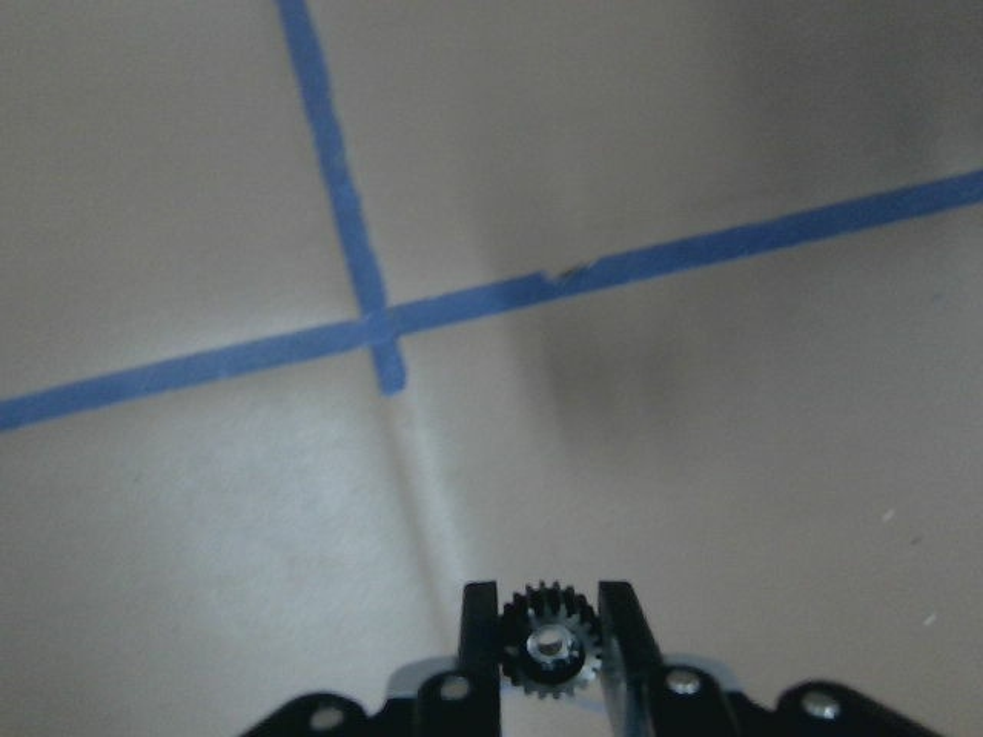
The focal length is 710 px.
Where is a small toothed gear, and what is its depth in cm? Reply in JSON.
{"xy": [550, 628], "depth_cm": 13.7}
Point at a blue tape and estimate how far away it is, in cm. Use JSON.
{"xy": [298, 29], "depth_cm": 21.3}
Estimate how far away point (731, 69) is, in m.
0.21
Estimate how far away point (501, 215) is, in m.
0.22
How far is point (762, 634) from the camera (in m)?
0.24
